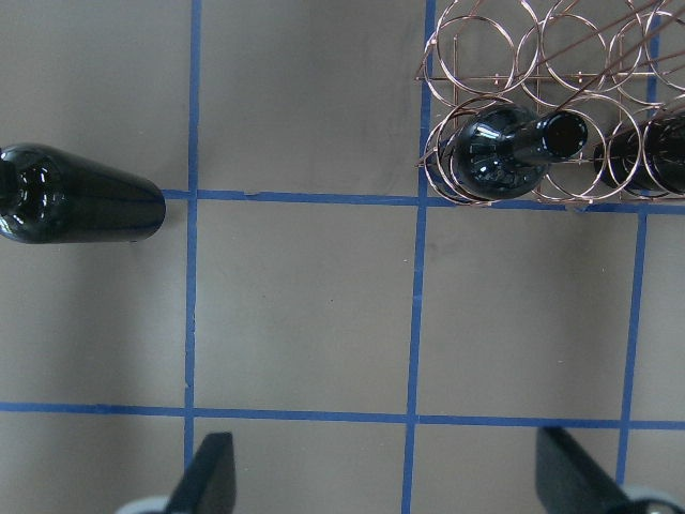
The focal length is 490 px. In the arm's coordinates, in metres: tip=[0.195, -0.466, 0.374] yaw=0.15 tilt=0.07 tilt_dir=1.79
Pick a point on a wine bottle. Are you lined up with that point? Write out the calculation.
Wine bottle: pixel (60, 197)
Where the gripper would land: (359, 301)
Error right in the image ≈ -0.203 m
Error up in the image ≈ 0.097 m
Image right, in the arm's axes = (cos(yaw), sin(yaw)) = (cos(0.15), sin(0.15)) = (0.989, 0.149)
Image up, in the arm's axes = (-sin(yaw), cos(yaw)) = (-0.149, 0.989)
Move = error right · image right + error up · image up = -0.203 · (0.989, 0.149) + 0.097 · (-0.149, 0.989) = (-0.215, 0.066) m
New position = tip + move = (0.195, -0.466) + (-0.215, 0.066) = (-0.020, -0.400) m
Length of the move = √((-0.215)² + 0.066²) = 0.225 m
Lined up (within 0.02 m)? 0.225 ≥ 0.02, so no
